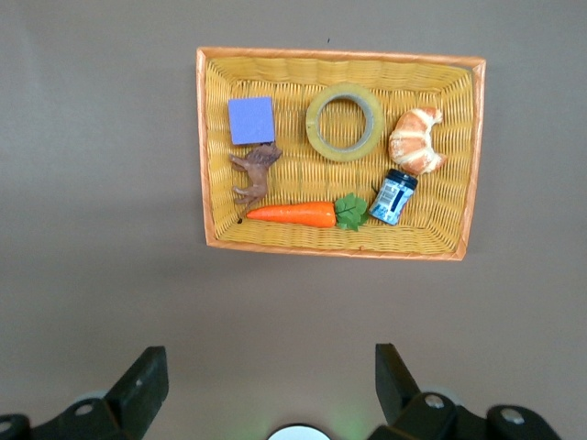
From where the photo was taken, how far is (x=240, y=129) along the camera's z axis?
49.6 centimetres

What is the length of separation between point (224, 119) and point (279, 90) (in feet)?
0.313

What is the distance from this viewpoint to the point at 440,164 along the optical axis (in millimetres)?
531

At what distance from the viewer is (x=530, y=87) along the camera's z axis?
53.3 centimetres

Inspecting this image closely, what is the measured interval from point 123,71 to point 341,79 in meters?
0.339

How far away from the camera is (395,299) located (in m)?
0.614

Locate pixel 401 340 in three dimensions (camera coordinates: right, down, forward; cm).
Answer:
(18.8, 21.2, 63.0)

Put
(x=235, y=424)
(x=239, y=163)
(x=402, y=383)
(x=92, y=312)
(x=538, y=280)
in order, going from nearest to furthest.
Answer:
1. (x=402, y=383)
2. (x=239, y=163)
3. (x=538, y=280)
4. (x=92, y=312)
5. (x=235, y=424)

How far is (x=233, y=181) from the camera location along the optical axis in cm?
56.4

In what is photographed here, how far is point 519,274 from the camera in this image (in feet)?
1.961

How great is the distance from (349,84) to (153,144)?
322 mm

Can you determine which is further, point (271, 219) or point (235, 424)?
point (235, 424)

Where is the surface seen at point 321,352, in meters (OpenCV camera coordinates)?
(0.047, 0.236, 0.639)

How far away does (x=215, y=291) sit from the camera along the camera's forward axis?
0.622 m

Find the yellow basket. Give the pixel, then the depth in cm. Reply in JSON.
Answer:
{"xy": [339, 53], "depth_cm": 46.9}

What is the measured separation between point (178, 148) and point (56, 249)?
0.288 metres

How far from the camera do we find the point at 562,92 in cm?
53.3

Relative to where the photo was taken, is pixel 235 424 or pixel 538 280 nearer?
pixel 538 280
